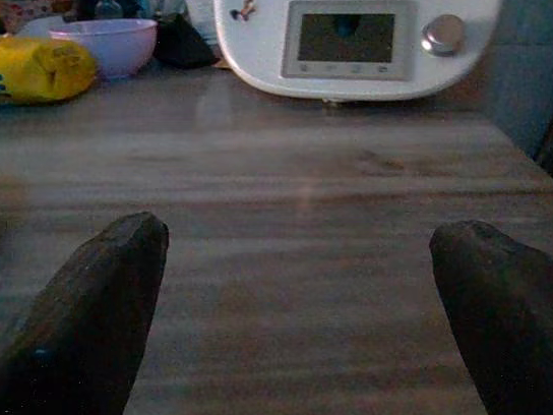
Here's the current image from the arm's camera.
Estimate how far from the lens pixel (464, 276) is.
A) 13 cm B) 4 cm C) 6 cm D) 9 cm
D
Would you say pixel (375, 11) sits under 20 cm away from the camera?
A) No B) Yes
A
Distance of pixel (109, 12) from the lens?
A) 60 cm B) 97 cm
A
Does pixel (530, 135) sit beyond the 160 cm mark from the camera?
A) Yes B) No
B
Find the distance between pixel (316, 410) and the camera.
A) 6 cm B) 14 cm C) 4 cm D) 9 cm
B
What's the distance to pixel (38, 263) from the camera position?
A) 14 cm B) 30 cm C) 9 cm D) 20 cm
D
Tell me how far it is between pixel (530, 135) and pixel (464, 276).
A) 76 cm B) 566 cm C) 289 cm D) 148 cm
A
